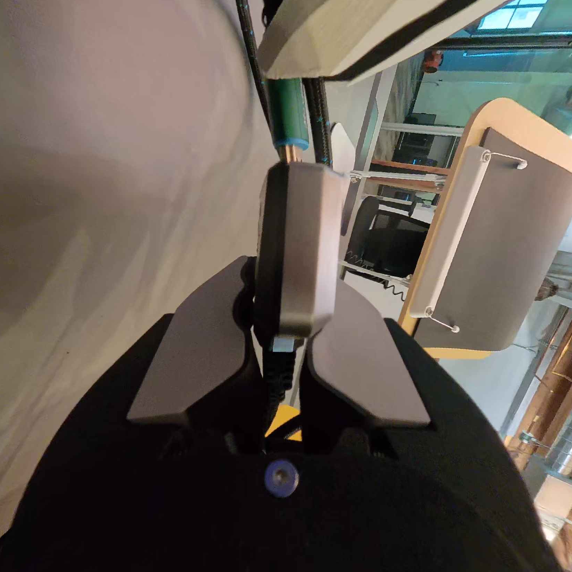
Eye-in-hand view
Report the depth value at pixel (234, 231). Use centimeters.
21.8 centimeters.

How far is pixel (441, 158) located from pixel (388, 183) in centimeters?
Looks like 307.4 centimeters.

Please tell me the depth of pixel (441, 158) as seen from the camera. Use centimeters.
Close to 495.5 centimeters.

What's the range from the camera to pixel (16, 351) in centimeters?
The depth is 10.5 centimeters.

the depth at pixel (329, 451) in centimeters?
Depth: 7.4 centimeters.

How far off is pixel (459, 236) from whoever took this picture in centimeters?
34.0 centimeters, roughly.

